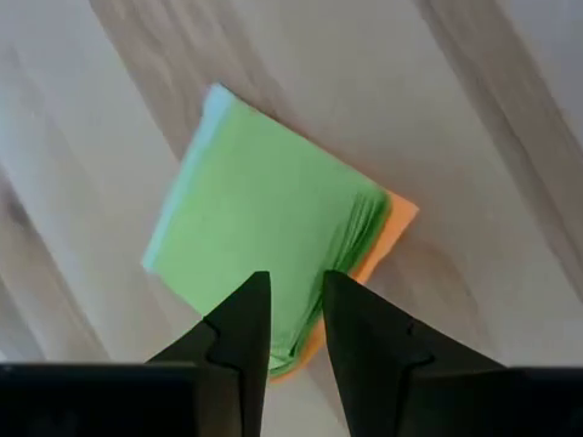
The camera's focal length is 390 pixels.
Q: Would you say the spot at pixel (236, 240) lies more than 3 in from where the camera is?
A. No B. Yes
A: B. Yes
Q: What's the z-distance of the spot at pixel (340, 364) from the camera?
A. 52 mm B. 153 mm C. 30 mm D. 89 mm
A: D. 89 mm
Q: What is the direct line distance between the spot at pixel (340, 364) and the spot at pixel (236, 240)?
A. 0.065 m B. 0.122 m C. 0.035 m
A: A. 0.065 m
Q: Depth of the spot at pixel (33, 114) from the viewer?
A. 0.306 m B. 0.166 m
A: B. 0.166 m
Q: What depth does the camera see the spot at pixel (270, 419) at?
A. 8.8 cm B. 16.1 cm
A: B. 16.1 cm
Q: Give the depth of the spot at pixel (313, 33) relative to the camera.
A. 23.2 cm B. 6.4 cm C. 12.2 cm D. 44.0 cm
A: C. 12.2 cm
